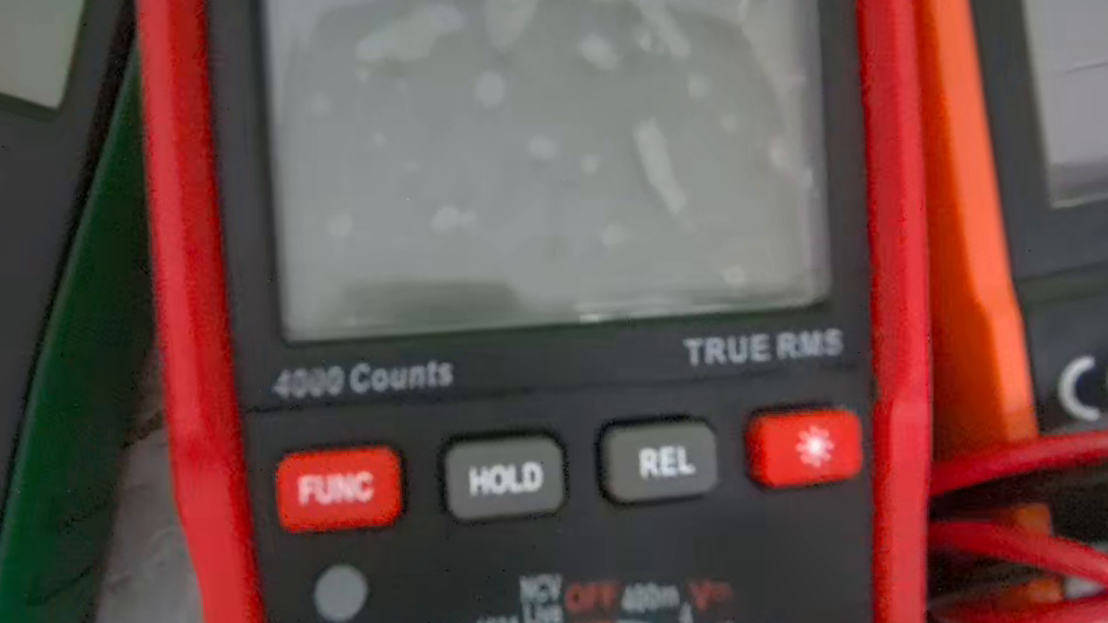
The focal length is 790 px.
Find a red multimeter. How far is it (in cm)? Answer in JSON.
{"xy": [528, 20], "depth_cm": 7.5}
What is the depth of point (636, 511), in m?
0.074
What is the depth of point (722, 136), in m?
0.077
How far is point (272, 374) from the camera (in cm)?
7.2
